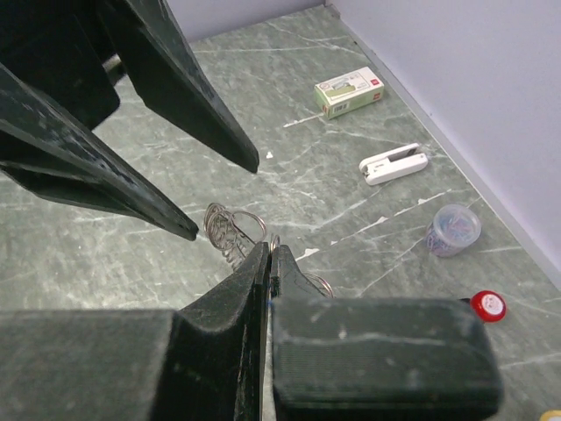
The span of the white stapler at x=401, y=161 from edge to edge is 4 cm.
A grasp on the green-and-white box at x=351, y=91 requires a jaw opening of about 6 cm.
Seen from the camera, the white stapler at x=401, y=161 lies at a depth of 53 cm.
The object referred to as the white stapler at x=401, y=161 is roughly 10 cm long.
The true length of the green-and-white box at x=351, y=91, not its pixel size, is 12 cm.
